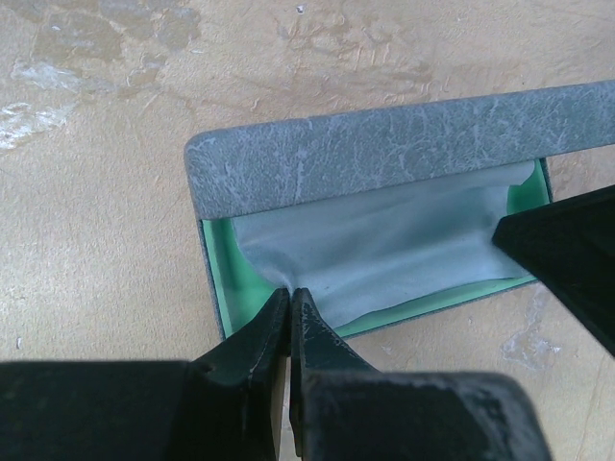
range to the surface at (200,192) (meters)	0.072
lens-to-surface at (572,65) distance (meters)	0.203
real distance the surface at (200,192) to the surface at (485,60) (meters)	0.178
range to the surface at (236,167) (meters)	0.070
the surface at (7,215) or the surface at (485,60) in front	surface at (7,215)
